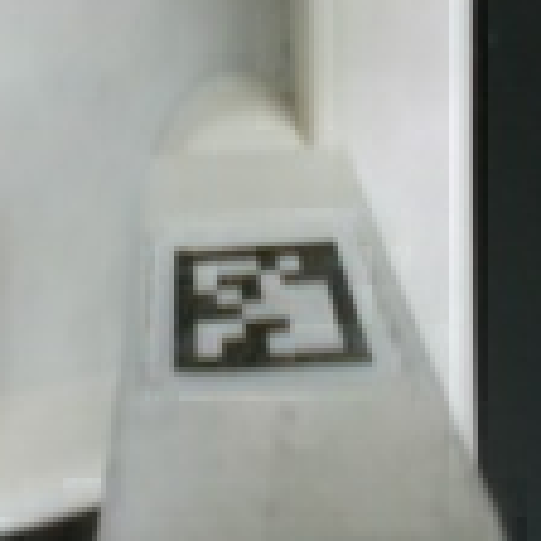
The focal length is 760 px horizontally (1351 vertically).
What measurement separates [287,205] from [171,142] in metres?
0.047

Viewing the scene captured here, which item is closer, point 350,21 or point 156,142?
point 350,21

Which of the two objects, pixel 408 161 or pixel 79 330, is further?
pixel 79 330

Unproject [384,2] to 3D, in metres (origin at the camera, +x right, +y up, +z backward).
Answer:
(0.017, 0.022, -0.114)

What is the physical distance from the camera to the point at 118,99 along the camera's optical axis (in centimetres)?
13.8

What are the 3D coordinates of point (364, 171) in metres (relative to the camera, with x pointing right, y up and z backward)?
(0.015, 0.009, -0.119)

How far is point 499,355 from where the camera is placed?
0.515 feet

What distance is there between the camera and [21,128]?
13.7 cm

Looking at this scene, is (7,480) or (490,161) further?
(490,161)

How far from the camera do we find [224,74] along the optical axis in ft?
0.458

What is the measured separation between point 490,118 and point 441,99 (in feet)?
0.115

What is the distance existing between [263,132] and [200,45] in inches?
1.02

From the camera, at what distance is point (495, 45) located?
14.7cm

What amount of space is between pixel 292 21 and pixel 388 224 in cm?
2.9

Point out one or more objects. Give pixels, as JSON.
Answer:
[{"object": "bar", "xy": [282, 504]}, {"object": "square tag", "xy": [268, 301]}]

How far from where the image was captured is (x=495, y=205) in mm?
152

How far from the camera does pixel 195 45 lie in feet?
0.453

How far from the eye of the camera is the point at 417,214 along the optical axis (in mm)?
120
